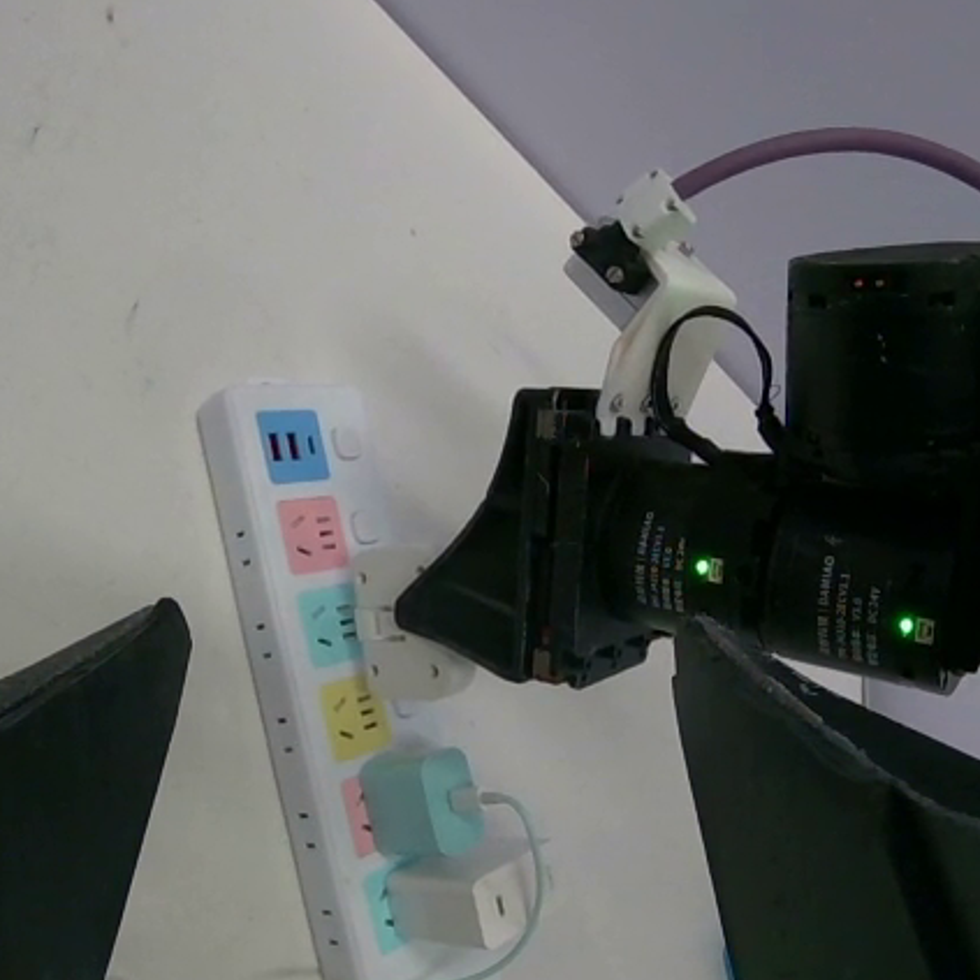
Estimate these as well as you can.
Between saying the white power strip is on the photo's right and saying it is on the photo's left, which is accurate, the second or the first? Answer in JSON.
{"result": "the second"}
If the gripper closed right now aiming at the white power strip, on which side of the gripper, from the camera's view, would the white power strip be left behind, left or right? Answer in JSON.
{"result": "left"}
